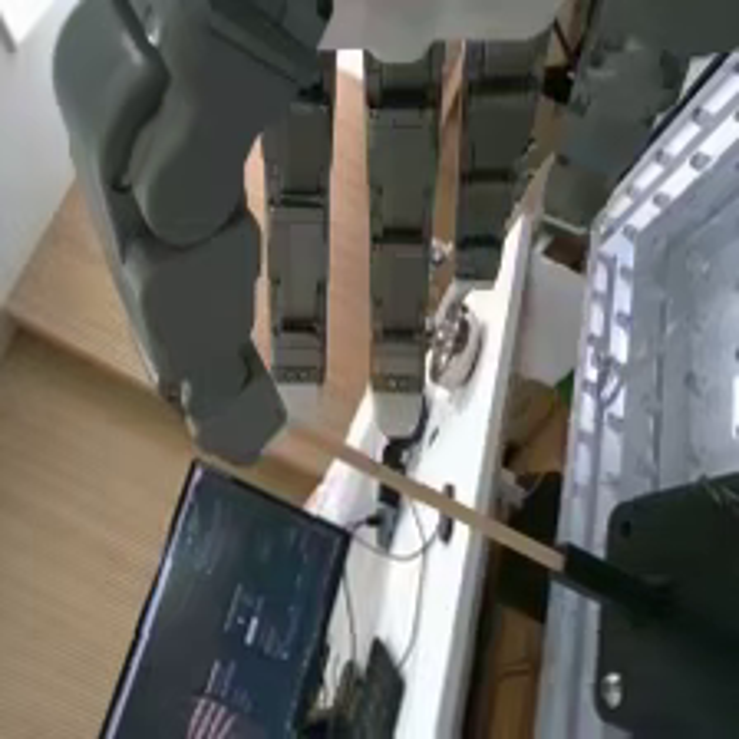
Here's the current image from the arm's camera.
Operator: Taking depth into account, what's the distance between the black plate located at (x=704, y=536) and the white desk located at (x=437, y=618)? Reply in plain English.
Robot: Around 17.4 inches, point to point.
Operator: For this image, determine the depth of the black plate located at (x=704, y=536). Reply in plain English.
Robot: The depth is 6.1 inches.
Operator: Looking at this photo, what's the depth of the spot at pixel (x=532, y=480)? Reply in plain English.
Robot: Estimated at 37.4 inches.
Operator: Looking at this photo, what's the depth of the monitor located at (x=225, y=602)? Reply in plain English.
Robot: The monitor located at (x=225, y=602) sits about 31.9 inches away.
